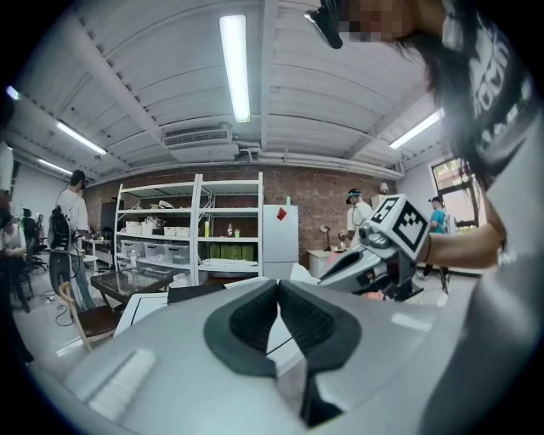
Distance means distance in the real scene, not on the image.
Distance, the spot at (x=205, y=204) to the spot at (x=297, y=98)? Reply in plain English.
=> The actual distance between the spot at (x=205, y=204) and the spot at (x=297, y=98) is close to 2.4 m.
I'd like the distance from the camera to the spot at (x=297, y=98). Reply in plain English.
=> The z-distance from the camera to the spot at (x=297, y=98) is 1.4 m.
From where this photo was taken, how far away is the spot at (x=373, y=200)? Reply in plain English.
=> The z-distance from the camera to the spot at (x=373, y=200) is 2.6 m.
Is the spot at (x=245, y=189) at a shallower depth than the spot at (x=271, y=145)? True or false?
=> true
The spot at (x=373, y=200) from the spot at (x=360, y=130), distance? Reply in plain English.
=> A straight line from the spot at (x=373, y=200) to the spot at (x=360, y=130) would be 1.6 m long.
